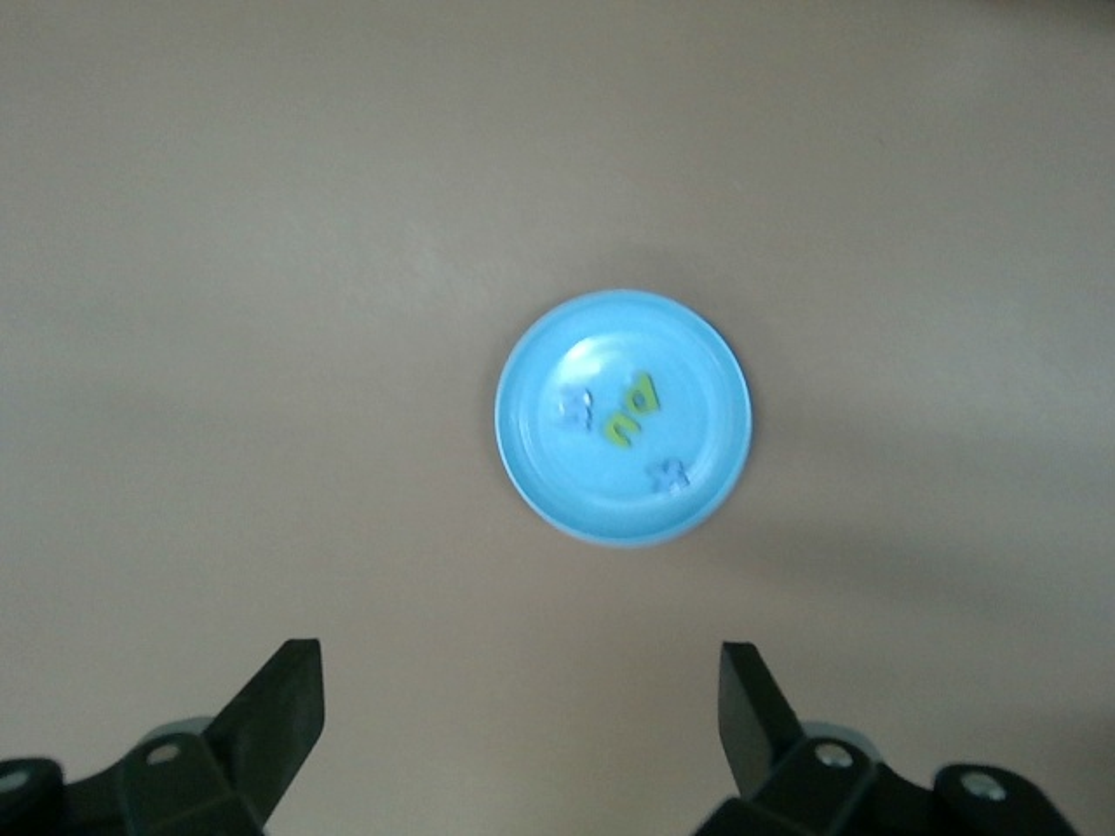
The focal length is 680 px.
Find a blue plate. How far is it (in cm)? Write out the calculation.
Pixel: (621, 399)
Edge pixels: (495, 418), (751, 418)
Span in the image = 751 - 495 = 256 px
True span ≈ 20.0 cm
Depth = focal length · true span / span in the image = 680 · 20.0 / 256 = 53.1 cm
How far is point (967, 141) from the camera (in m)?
0.500
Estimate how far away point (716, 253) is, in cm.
53.0
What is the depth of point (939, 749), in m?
0.557
